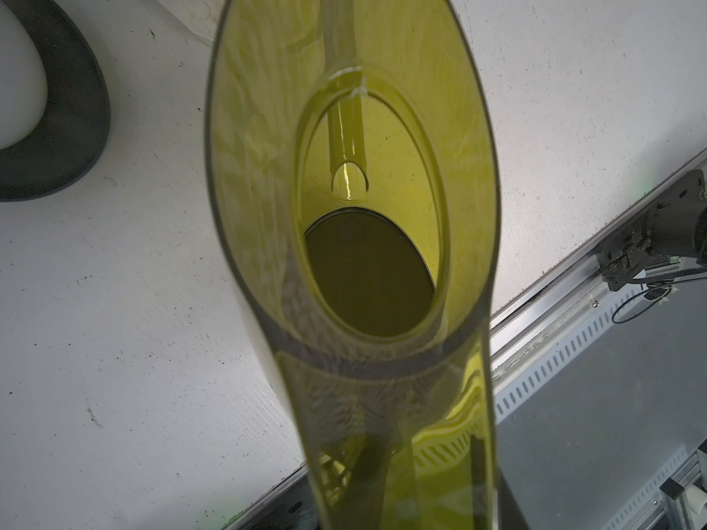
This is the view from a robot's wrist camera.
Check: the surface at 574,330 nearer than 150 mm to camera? no
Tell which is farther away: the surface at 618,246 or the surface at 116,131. the surface at 618,246
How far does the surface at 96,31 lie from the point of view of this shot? roughly 255 mm
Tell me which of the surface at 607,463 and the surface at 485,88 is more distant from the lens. the surface at 607,463
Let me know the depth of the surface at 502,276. roughly 329 mm
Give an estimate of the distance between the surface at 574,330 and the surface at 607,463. roughly 255 mm
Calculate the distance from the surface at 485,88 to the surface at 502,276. roughly 190 mm
